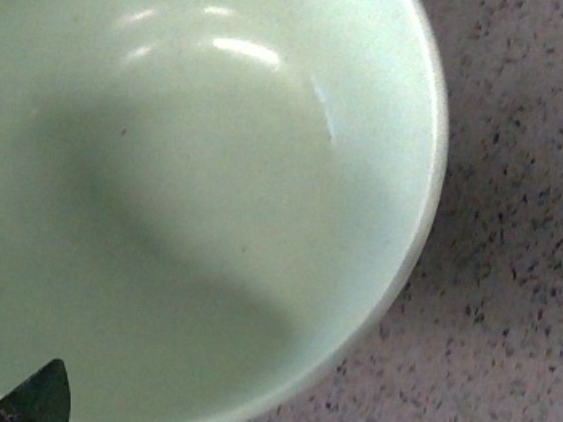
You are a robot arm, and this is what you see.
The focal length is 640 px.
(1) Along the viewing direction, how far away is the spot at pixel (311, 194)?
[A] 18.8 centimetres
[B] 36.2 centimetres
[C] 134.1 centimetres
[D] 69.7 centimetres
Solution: [A]
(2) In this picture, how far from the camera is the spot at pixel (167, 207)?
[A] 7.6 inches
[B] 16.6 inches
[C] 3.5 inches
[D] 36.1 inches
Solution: [A]
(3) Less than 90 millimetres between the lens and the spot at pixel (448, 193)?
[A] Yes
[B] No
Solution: [B]
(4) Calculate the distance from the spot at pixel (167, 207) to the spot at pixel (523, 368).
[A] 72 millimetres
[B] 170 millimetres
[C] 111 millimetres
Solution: [C]
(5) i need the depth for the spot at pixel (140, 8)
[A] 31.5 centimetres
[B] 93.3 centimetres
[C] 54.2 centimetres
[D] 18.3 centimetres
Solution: [D]
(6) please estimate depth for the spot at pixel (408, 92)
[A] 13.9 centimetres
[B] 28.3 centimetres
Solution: [A]
